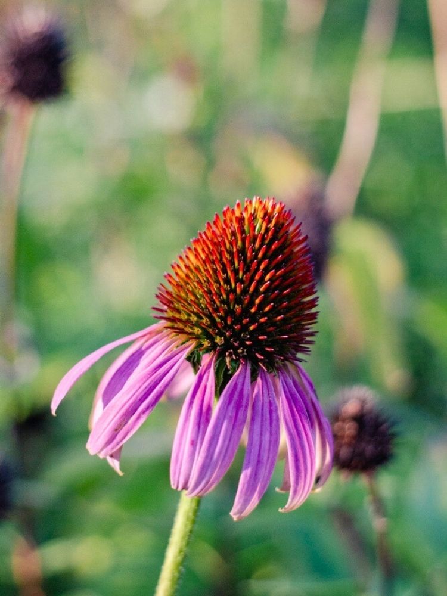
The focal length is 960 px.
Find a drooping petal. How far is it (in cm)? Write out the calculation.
Location: (258, 447)
Edge pixels: (247, 514), (267, 373)
Size in the image = sqrt((267 - 247)^2 + (514 - 373)^2) = 142 px
True size ≈ 2.6 cm
Distance from the camera = focal length * true size / size in the image = 960 * 2.6 / 142 = 17.6 cm
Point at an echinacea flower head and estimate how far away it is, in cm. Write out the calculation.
Location: (226, 362)
Edge pixels: (199, 495), (257, 197)
Size in the image = sqrt((257 - 199)^2 + (495 - 197)^2) = 304 px
True size ≈ 6.0 cm
Distance from the camera = focal length * true size / size in the image = 960 * 6.0 / 304 = 18.9 cm
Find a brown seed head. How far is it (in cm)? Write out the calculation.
Location: (360, 432)
Edge pixels: (354, 386), (366, 471)
Size in the image = sqrt((366 - 354)^2 + (471 - 386)^2) = 86 px
True size ≈ 2.0 cm
Distance from the camera = focal length * true size / size in the image = 960 * 2.0 / 86 = 22.3 cm
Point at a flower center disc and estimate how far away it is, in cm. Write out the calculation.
Location: (244, 287)
Edge pixels: (227, 366), (269, 199)
Size in the image = sqrt((269 - 227)^2 + (366 - 199)^2) = 172 px
True size ≈ 3.6 cm
Distance from the camera = focal length * true size / size in the image = 960 * 3.6 / 172 = 20.1 cm
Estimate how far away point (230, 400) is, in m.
0.177
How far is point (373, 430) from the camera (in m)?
0.229
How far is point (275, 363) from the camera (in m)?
0.192
